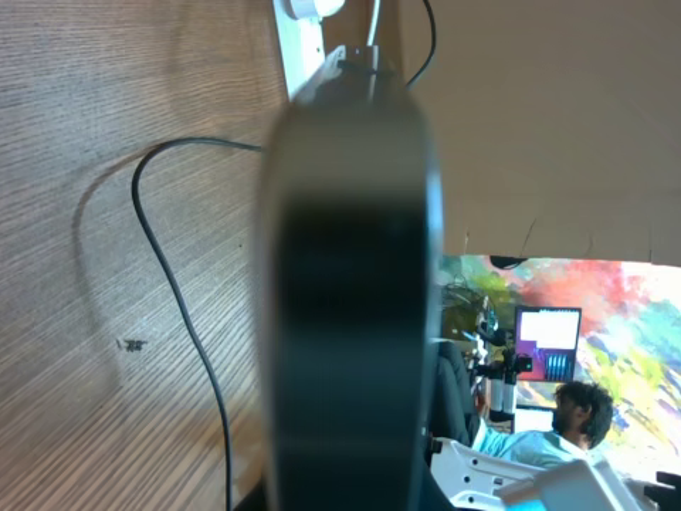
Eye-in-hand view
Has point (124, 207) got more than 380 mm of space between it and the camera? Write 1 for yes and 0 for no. 0
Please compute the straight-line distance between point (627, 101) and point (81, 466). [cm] about 84.1 cm
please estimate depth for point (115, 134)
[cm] about 28.8 cm
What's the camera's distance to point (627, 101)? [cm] about 71.5 cm
